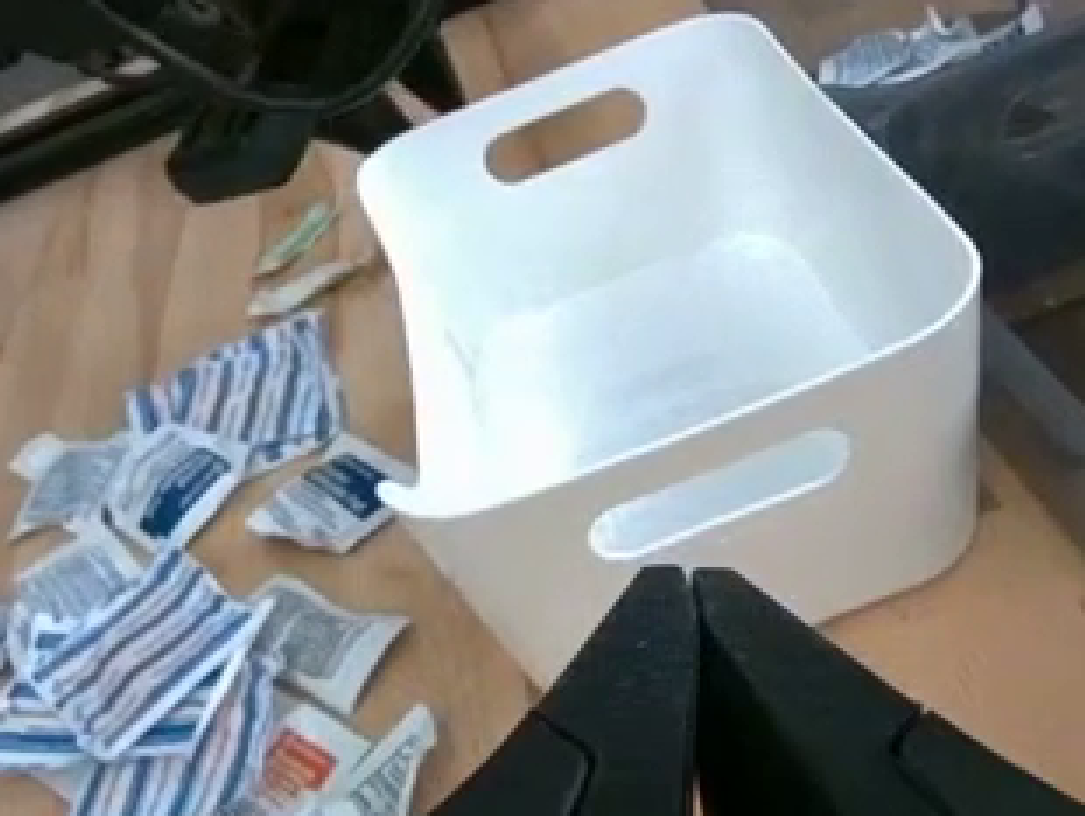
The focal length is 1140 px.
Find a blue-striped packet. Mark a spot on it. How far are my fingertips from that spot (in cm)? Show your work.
Where the fingertips would meet: at (712, 628), depth ≈ 10.9 cm
Blue-striped packet: at (113, 674), depth ≈ 33.5 cm
Forward = object depth − fingertip depth = 33.5 − 10.9 = 22.6 cm
Right of the fingertips ≈ -15.4 cm
Down from the fingertips ≈ 5.2 cm
Total distance = √(forward² + right² + down²) = √(22.6² + (-15.4)² + 5.2²) = 27.8 cm
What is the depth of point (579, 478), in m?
0.222
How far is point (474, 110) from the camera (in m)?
0.372
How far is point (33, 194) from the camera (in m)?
0.718
